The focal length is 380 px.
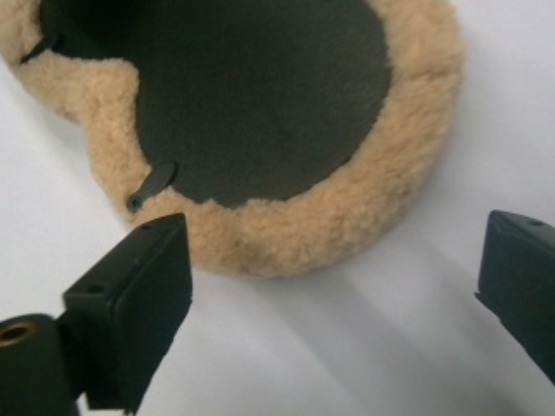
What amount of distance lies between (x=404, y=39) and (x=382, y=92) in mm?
17

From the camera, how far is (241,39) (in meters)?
0.137

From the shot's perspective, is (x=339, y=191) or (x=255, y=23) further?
(x=255, y=23)

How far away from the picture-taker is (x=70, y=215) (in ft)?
0.564

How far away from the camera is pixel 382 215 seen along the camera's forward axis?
107 millimetres

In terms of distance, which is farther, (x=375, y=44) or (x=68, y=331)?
(x=375, y=44)

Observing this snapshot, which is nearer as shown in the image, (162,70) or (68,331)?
(68,331)

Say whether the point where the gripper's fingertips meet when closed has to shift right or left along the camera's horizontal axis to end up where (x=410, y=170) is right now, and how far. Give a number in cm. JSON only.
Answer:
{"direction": "right", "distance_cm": 2.2}

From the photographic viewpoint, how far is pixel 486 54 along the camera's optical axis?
5.40 inches

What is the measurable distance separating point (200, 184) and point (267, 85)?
4.1 centimetres

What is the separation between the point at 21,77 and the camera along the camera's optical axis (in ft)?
0.531

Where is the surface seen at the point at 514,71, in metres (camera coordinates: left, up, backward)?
(-0.087, 0.050, -0.132)

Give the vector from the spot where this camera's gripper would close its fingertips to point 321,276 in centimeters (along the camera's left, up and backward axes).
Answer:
(0.0, -1.8, -2.1)

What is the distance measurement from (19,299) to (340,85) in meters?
0.160

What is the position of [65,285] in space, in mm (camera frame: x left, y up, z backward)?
(88, -32, -163)

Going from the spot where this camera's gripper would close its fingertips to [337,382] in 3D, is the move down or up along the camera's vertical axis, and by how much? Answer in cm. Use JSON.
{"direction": "down", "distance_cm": 5.0}

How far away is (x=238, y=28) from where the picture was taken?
5.45 inches

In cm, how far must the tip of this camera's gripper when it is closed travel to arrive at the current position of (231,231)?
3.0

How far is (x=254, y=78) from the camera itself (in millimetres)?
131

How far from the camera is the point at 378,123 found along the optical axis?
11.1 cm

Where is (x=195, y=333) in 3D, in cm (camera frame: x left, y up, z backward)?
(3.0, -4.6, -14.1)

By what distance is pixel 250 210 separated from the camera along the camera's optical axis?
0.384 feet

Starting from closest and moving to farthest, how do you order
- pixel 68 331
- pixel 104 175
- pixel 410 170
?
pixel 68 331 → pixel 410 170 → pixel 104 175

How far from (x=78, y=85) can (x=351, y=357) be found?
0.458 feet

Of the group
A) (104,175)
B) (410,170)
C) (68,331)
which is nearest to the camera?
(68,331)

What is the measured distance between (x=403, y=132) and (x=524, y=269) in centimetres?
5.0

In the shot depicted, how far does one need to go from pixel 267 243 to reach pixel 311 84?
0.054m
